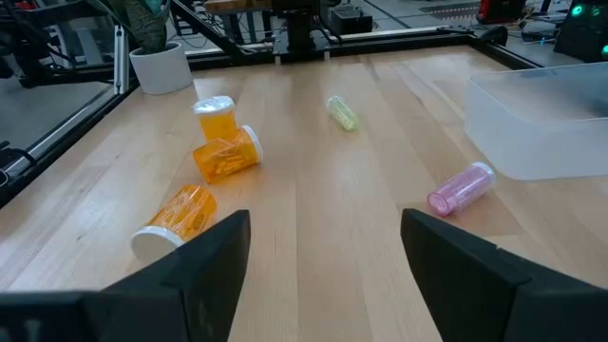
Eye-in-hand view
Does the white cap at [155, 241] sit sideways between the pink vial and the image's right edge?
a. no
b. yes
-> a. no
Making a two-panel strip of the pink vial and the white cap at [155, 241] arranged as they are in the photo, which panel goes on the right, the white cap at [155, 241] or the pink vial?
a. the white cap
b. the pink vial
-> b. the pink vial
Cutting away the image from the bottom up, is the pink vial gone before the white cap at [155, 241]?
a. yes
b. no
-> b. no
